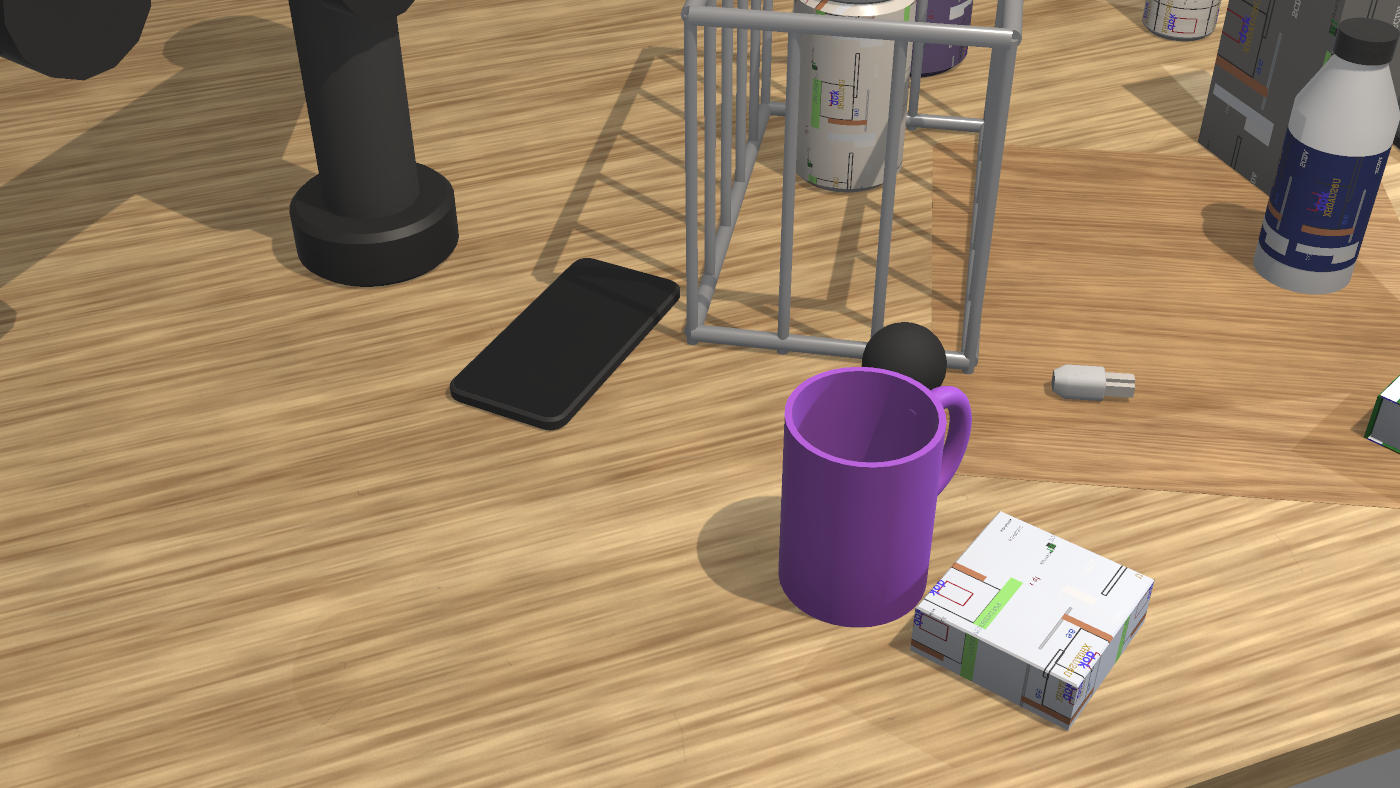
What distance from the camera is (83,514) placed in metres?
0.72

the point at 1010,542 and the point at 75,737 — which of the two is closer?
the point at 75,737

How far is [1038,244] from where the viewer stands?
904 millimetres

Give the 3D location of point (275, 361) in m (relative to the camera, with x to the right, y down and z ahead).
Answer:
(-0.226, -0.017, 0.814)

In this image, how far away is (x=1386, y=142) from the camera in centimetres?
80.9

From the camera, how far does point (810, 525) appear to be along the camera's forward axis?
0.64 metres

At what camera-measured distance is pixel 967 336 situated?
791 mm

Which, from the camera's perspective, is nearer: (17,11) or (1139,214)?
(17,11)

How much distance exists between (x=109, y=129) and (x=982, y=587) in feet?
2.26

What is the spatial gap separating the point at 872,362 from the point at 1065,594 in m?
0.17

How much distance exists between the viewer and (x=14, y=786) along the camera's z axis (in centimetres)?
59.5

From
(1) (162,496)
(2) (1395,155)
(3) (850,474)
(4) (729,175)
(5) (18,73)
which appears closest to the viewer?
(3) (850,474)

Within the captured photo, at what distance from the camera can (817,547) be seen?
64.0 cm

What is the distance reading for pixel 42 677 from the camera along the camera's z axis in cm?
63.9

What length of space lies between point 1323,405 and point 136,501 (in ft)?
1.94

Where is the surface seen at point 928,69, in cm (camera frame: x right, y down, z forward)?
(16.0, -22.7, 107.0)

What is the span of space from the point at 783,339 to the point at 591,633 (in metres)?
0.22
